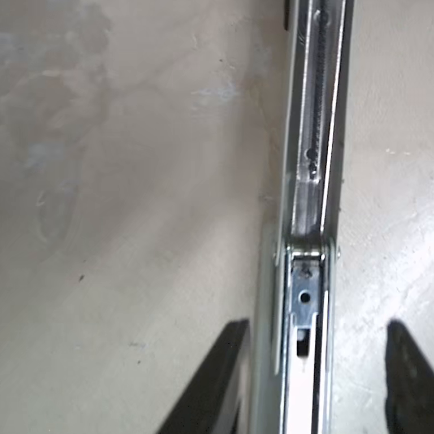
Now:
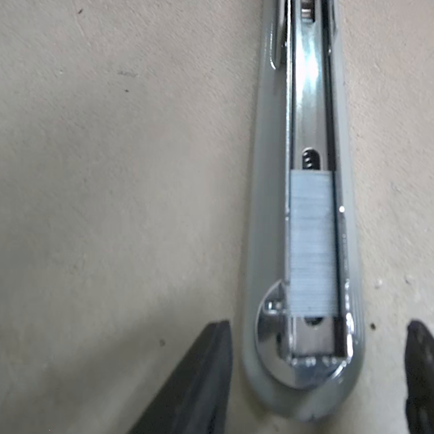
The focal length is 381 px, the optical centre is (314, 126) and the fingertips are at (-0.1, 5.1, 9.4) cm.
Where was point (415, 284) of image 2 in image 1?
out of view
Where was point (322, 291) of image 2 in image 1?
out of view
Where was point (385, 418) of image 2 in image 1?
out of view
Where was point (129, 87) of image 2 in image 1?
[140, 358]
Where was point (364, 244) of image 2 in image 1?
out of view
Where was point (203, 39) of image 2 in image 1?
[204, 300]
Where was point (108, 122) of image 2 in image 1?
[127, 394]
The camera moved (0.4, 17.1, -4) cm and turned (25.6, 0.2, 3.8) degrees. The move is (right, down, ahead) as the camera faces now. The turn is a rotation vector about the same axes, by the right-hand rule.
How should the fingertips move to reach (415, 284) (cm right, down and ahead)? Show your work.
In image 1: out of view, so can't triangulate
Estimated depth ≈ 12.7 cm
Right of the camera ≈ 3.4 cm
Down from the camera ≈ 5.0 cm
From the fingertips = (right, down, depth) - fingertips = (3.4, 5.0, 12.7) - (-0.1, 5.1, 9.4) = (3.5, -0.1, 3.3) cm
Would the fingertips close on that exact spot? no
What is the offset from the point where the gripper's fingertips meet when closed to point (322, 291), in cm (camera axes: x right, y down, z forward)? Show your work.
In image 1: out of view, so can't triangulate
Estimated depth ≈ 9.7 cm
Right of the camera ≈ 0.2 cm
Down from the camera ≈ 3.9 cm
From the fingertips = (right, down, depth) - fingertips = (0.2, 3.9, 9.7) - (-0.1, 5.1, 9.4) = (0.3, -1.2, 0.3) cm
Would the fingertips close on that exact spot? maybe
